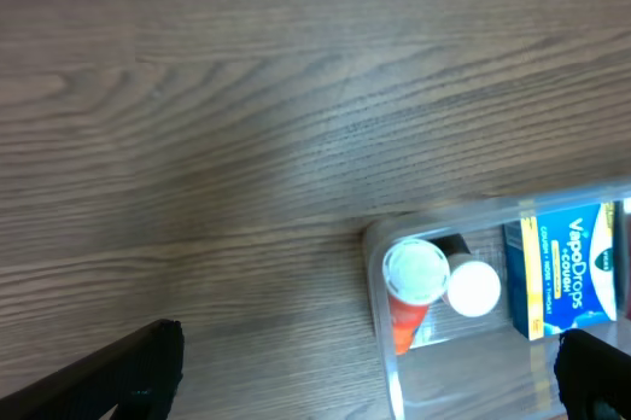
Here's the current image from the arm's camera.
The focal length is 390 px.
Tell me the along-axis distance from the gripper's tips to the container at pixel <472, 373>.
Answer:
Approximately 14.3 cm.
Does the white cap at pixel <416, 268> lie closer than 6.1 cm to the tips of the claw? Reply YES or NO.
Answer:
NO
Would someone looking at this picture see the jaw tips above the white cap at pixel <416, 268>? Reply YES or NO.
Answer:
NO.
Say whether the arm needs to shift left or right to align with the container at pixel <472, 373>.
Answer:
Confirmed: right.
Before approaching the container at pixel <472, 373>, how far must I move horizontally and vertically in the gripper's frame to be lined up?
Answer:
In the gripper's own frame, pointing the fingers straight at the container at pixel <472, 373> calls for a shift of 8.1 cm to the right and 17.9 cm down.
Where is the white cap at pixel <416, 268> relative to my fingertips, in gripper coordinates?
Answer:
It's 2.5 cm to the right, 4.4 cm down and 9.3 cm forward in the gripper's frame.
